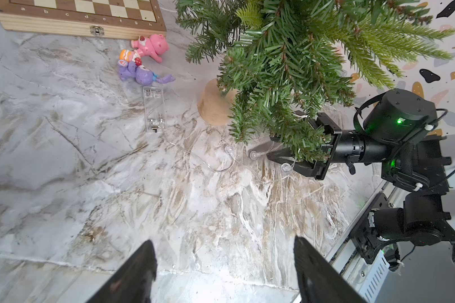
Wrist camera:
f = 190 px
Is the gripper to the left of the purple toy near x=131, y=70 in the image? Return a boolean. False
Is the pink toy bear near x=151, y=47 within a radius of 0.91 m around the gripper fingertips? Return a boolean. True
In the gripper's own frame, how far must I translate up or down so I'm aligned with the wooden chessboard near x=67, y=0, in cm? 14.2 cm up
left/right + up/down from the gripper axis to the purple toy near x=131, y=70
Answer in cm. 16.1 cm left, 4.4 cm up
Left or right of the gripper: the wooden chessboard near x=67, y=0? Left
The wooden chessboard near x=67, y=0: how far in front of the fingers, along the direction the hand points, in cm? Roughly 31.3 cm
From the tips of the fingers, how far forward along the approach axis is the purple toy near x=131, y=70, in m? Roughly 0.274 m
